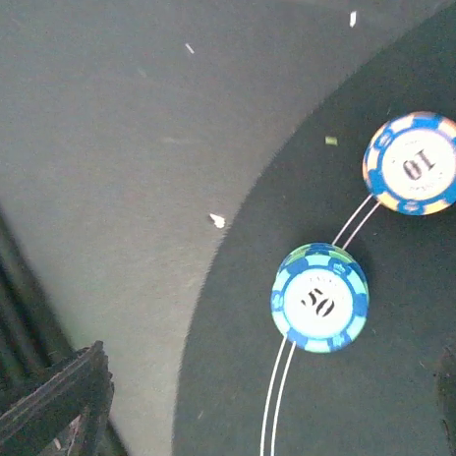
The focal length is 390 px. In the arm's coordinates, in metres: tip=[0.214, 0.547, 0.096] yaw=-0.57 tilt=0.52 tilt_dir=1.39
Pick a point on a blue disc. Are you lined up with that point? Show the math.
Blue disc: at (318, 304)
Spot straight below the gripper: (305, 317)
Offset right in the image ≈ 0.006 m
Offset up in the image ≈ 0.005 m
Image right, in the arm's axes = (cos(yaw), sin(yaw)) = (cos(-0.57), sin(-0.57)) = (0.842, -0.540)
Image up, in the arm's axes = (-sin(yaw), cos(yaw)) = (0.540, 0.842)
Move = offset right · image right + offset up · image up = 0.006 · (0.842, -0.540) + 0.005 · (0.540, 0.842) = (0.008, 0.001) m
New position = tip + move = (0.214, 0.547) + (0.008, 0.001) = (0.222, 0.548) m
Length of the move = √(0.008² + 0.001²) = 0.008 m
Lined up (within 0.02 m)? 0.008 < 0.02, so yes
